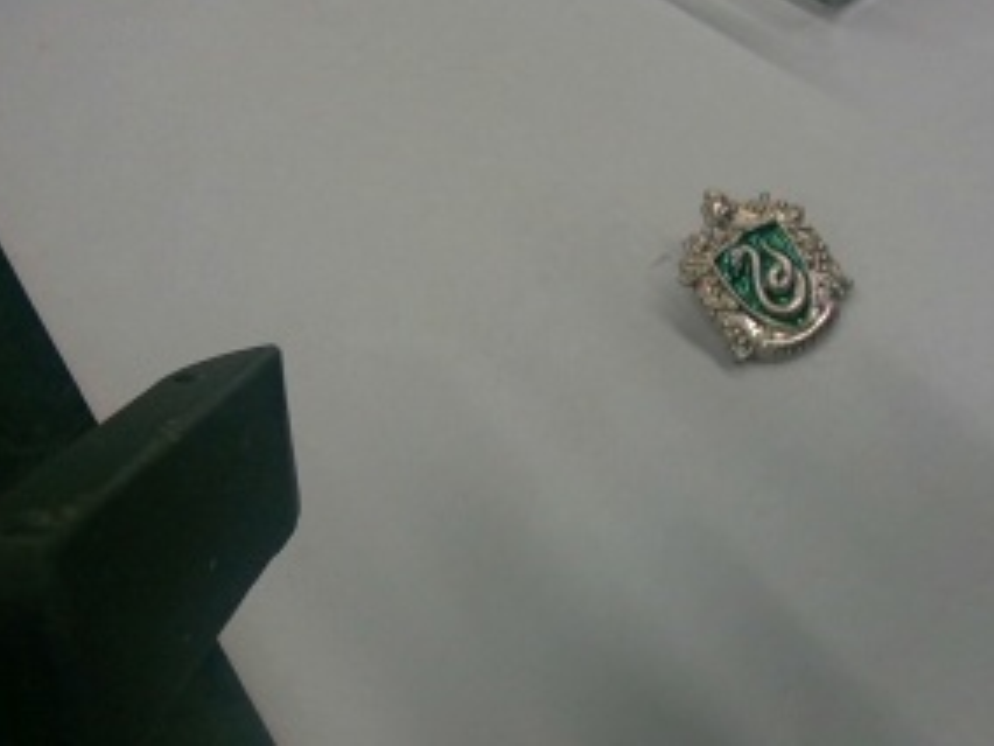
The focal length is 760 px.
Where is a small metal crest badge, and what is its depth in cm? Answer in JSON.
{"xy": [761, 274], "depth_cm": 16.4}
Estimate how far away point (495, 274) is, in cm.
18.2
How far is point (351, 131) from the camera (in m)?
0.214
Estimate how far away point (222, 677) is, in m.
0.137
